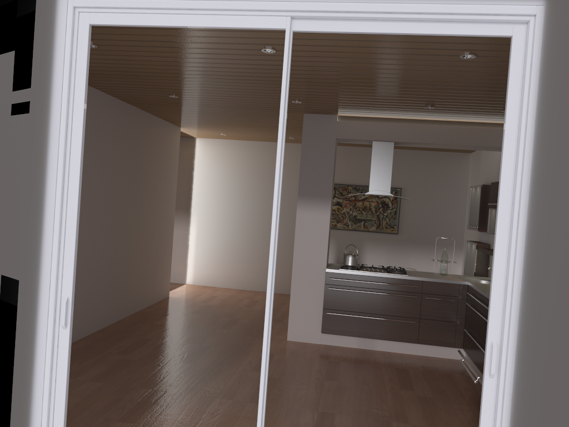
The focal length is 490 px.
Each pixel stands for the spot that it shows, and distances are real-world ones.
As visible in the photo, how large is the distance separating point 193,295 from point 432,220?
4.24 metres

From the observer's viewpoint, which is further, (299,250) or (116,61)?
(299,250)

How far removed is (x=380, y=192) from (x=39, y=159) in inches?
157

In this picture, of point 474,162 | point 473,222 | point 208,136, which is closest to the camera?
point 473,222

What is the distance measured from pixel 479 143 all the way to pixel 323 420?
138 inches

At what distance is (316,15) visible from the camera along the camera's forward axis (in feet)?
7.75

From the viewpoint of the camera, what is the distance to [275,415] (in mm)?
3796

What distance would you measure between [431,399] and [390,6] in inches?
134

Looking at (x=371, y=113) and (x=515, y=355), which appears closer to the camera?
(x=515, y=355)

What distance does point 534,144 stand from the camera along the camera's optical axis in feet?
7.25

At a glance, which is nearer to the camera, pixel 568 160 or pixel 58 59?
pixel 568 160

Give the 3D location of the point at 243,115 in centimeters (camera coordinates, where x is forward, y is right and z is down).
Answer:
(629, -53, -125)

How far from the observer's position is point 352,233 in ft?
28.4

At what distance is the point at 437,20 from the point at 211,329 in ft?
15.5

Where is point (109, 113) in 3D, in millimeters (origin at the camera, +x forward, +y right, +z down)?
(5593, -1984, -1138)

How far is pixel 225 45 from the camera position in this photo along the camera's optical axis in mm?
3438

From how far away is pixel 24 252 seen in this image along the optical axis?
2571 millimetres

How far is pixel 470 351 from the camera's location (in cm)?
515

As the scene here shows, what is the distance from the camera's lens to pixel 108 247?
5791 mm

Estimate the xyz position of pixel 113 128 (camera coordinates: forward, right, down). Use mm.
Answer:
(5708, -1979, -982)

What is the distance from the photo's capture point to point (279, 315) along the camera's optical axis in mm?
7133

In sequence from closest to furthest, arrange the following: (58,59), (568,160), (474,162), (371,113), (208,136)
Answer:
(568,160) → (58,59) → (371,113) → (474,162) → (208,136)

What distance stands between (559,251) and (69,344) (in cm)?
244
